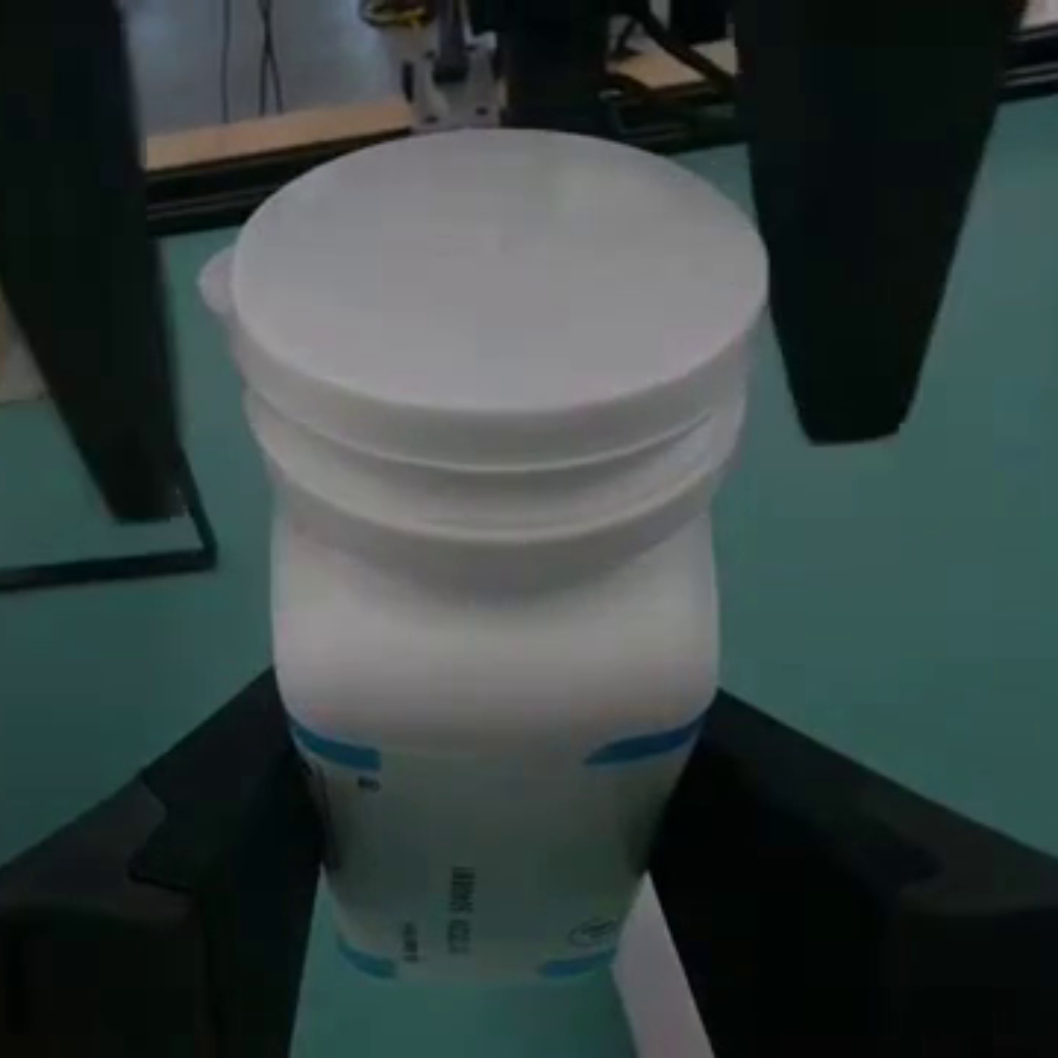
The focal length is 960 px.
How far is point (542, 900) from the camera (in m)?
0.088
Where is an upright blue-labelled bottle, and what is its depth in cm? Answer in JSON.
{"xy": [492, 559], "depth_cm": 6.5}
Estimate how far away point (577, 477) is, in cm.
6.1
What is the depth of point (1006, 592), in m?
0.284
